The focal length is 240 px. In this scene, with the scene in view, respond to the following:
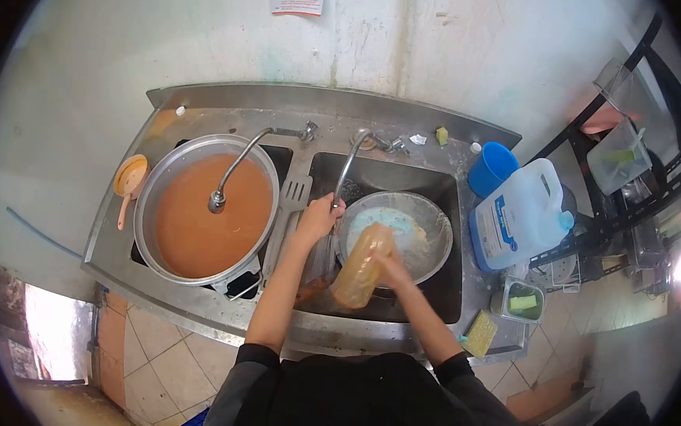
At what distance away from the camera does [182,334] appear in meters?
1.11

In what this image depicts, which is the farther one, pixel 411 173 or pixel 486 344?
pixel 411 173

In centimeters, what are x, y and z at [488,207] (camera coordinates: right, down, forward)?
(37.3, -1.3, 52.5)

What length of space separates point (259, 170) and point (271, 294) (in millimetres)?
496

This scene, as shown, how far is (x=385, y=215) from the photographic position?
34.56 inches

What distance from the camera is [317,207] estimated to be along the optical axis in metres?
0.49

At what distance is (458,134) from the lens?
76.3 cm

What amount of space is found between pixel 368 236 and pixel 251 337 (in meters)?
0.34

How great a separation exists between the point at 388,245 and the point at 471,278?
26.3 cm

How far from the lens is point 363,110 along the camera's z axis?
761 millimetres

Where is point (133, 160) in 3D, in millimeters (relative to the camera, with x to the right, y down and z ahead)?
(-714, -178, 584)

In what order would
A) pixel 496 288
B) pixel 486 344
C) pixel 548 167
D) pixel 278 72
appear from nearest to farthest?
pixel 548 167
pixel 486 344
pixel 496 288
pixel 278 72

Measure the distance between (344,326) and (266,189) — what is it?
0.51m

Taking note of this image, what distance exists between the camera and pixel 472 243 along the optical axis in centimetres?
59.5

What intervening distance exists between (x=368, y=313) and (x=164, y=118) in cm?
111.4

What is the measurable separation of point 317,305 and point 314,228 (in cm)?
42.9

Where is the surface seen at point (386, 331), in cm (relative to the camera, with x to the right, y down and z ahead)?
(10.5, 27.5, 50.8)

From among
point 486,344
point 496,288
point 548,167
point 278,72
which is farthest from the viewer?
point 278,72

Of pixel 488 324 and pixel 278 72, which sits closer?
pixel 488 324

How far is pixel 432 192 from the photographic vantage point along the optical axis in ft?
2.54

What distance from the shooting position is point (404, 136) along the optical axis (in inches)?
29.27

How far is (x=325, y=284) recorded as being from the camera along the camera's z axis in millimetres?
617
